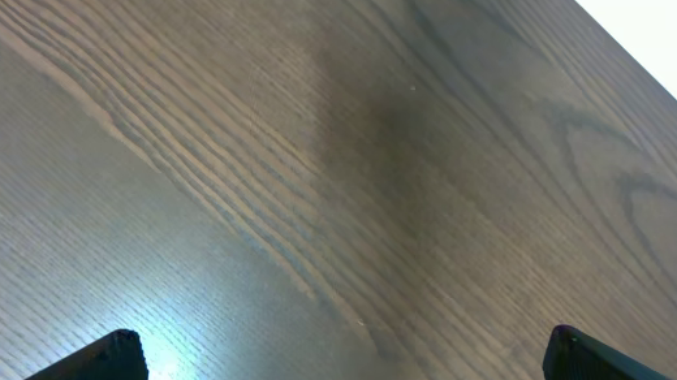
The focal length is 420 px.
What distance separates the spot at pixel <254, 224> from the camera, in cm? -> around 32.2 cm
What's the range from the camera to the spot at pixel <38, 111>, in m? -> around 0.304 m
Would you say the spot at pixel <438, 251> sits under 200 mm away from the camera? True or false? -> false
